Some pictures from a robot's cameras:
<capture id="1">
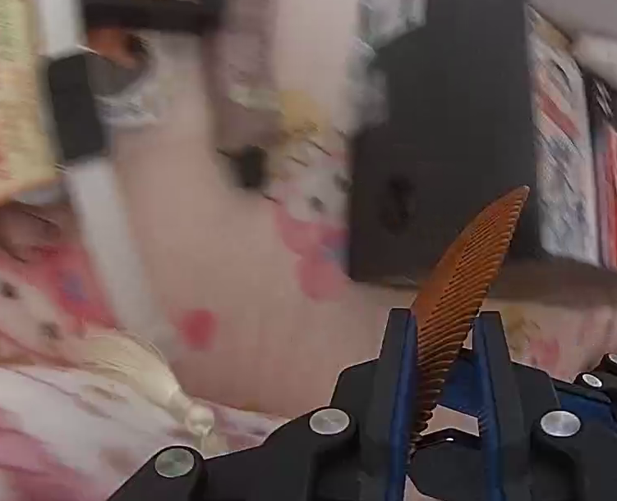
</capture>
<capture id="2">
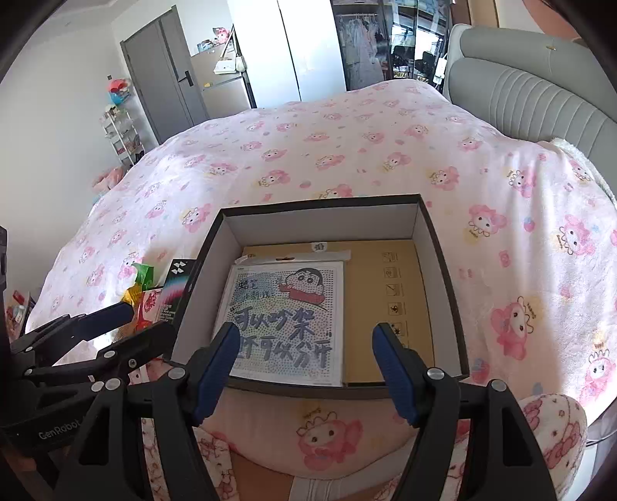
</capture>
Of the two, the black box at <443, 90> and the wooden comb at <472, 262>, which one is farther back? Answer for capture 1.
black box
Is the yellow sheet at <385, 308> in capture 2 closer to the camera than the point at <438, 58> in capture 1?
No
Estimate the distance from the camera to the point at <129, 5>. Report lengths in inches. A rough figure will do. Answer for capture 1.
6
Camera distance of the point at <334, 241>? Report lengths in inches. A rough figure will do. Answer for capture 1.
9
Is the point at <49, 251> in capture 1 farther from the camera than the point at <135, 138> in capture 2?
No
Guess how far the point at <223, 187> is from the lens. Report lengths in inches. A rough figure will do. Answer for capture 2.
23
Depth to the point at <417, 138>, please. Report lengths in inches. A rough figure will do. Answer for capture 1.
9
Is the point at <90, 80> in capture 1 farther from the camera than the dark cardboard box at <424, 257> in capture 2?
No
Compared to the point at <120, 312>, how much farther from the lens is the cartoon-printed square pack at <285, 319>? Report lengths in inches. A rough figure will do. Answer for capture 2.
5
